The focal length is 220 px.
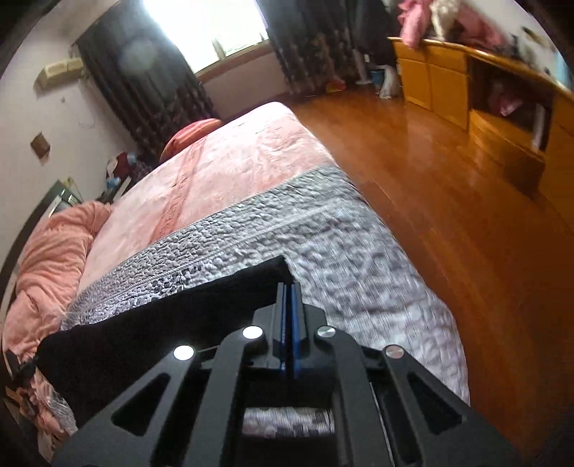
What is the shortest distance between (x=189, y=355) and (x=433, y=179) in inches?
53.48

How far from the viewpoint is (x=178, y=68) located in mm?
2005

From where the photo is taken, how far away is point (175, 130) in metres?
2.632

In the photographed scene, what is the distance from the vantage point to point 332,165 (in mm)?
557

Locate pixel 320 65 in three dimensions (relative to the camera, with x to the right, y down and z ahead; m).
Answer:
(0.486, -2.433, 2.397)

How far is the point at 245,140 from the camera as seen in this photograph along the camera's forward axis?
3.071ft

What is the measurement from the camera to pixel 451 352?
21.6 centimetres

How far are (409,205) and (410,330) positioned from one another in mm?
896

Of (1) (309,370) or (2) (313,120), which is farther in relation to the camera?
(2) (313,120)

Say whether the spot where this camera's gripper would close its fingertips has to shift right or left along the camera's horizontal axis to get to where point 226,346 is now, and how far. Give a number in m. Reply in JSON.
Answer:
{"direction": "left", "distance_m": 0.023}

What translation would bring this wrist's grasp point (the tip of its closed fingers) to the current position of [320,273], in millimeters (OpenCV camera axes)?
(59, 27, 247)

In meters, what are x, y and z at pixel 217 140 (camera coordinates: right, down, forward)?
(-0.389, -0.548, 1.117)

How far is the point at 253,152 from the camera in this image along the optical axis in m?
0.797

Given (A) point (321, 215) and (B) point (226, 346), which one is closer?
(B) point (226, 346)

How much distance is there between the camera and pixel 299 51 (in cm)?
221.0

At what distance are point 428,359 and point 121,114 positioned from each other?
3807mm

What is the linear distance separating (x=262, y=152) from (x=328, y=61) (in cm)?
279.7

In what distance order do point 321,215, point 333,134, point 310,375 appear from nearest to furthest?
1. point 310,375
2. point 321,215
3. point 333,134

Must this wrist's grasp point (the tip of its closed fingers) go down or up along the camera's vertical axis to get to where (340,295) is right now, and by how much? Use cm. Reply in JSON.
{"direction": "down", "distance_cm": 5.8}

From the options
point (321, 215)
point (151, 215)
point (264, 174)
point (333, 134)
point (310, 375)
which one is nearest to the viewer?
point (310, 375)

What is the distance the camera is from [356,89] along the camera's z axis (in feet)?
7.908

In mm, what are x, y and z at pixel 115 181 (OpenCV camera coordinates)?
(-1894, -610, 1820)

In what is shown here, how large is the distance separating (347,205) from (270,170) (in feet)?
1.006

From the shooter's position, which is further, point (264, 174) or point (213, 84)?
point (213, 84)

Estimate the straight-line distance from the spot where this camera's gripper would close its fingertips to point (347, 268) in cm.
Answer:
25.4

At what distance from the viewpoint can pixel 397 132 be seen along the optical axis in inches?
56.13

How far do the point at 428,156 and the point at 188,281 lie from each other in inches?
58.74
